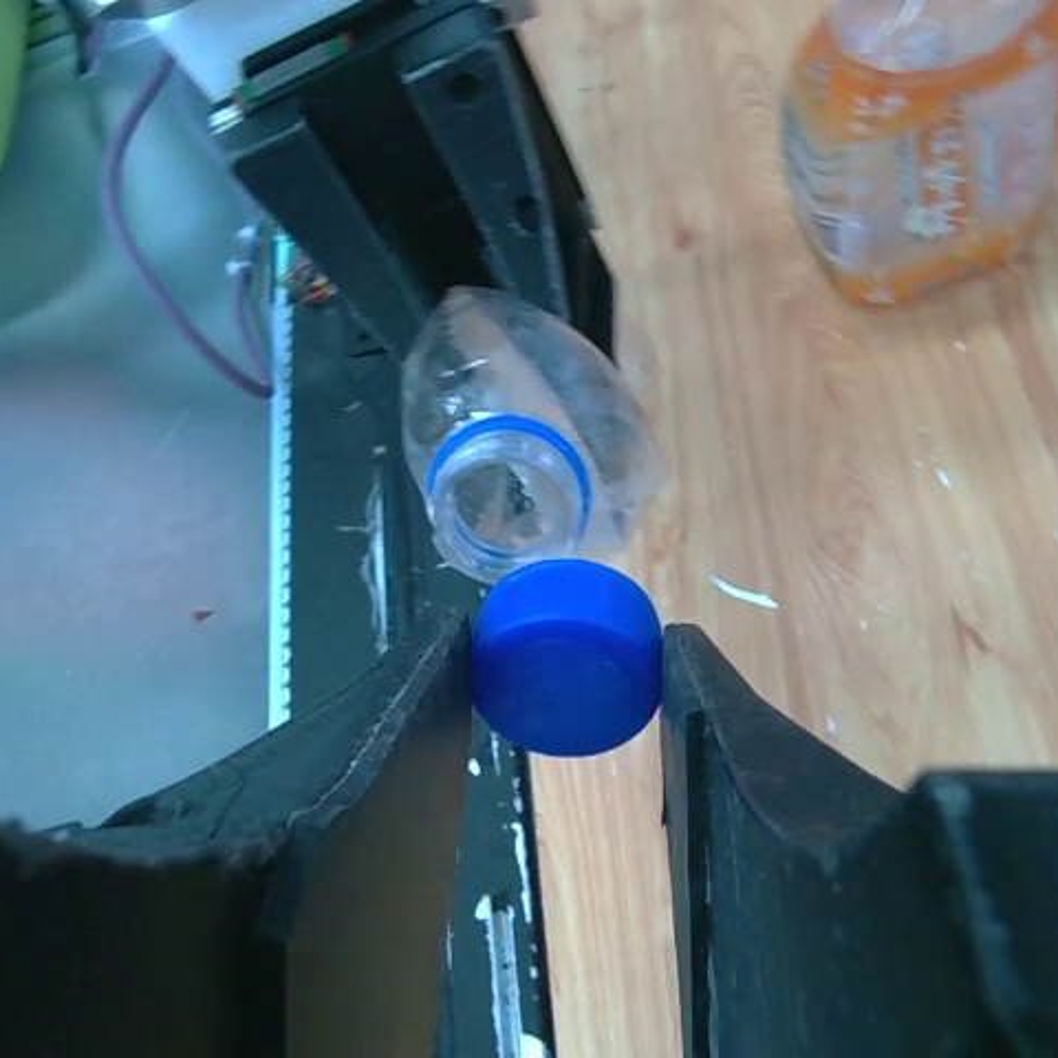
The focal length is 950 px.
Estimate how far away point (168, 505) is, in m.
0.547
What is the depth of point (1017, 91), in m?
0.366
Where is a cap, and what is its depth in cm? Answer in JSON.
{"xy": [569, 633], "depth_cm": 13.4}
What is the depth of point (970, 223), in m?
0.420
